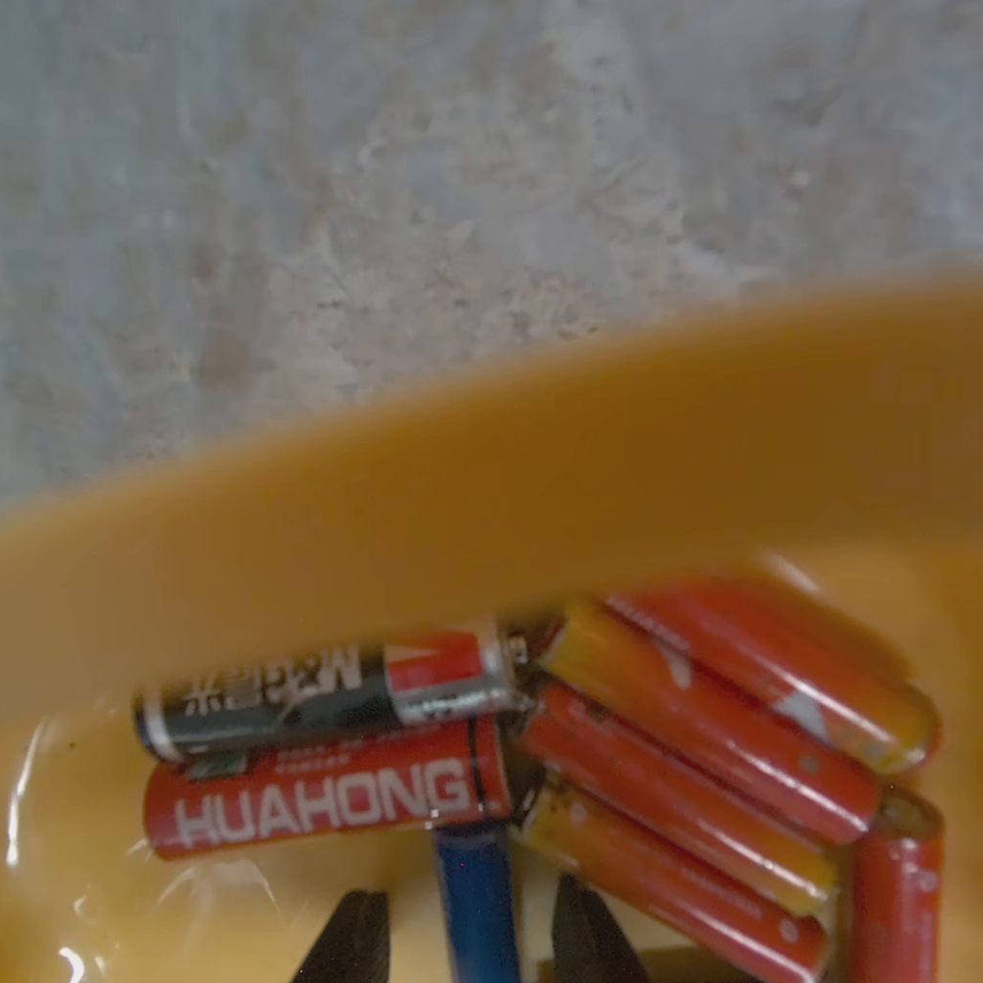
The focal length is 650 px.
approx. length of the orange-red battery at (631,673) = 4 cm
